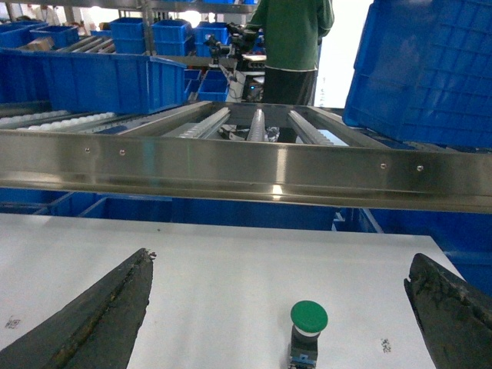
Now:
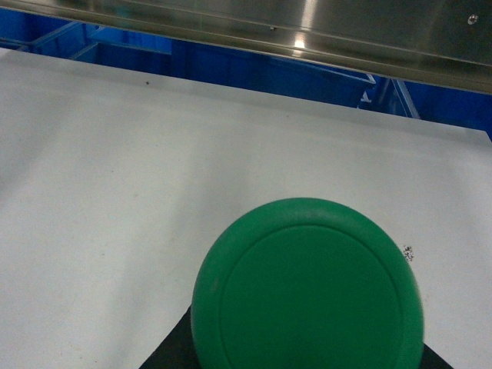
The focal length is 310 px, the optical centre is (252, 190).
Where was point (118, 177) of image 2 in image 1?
hidden
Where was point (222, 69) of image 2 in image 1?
[215, 210]
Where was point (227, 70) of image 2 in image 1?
[219, 210]
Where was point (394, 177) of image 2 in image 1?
[364, 282]
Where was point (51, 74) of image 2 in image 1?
[83, 232]
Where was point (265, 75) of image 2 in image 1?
[251, 211]
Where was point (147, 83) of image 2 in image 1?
[158, 230]
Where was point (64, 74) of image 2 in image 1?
[93, 230]
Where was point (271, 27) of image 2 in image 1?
[250, 183]
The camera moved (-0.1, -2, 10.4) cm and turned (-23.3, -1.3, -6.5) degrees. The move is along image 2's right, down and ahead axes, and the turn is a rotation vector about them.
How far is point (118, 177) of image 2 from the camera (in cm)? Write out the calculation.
In image 1: hidden, so can't triangulate
Depth: about 33.3 cm
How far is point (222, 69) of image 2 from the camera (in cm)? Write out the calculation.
In image 1: (215, 210)
Lens distortion: small
Corrected for the turn = (215, 210) rotated by (23.3, 1.3, 6.5) degrees = (226, 76)
Disparity in y = 76 - 69 = 7 px, too small to triangulate
Depth: about 69.9 cm
